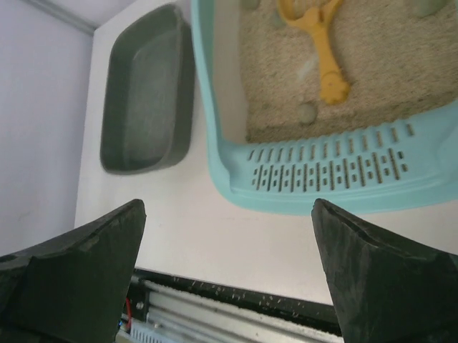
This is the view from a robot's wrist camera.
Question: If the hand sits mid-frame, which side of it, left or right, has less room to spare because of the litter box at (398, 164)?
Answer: right

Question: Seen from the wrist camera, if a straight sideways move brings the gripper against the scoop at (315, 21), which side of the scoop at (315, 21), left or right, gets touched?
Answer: left

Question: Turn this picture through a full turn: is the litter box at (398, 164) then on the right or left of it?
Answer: right

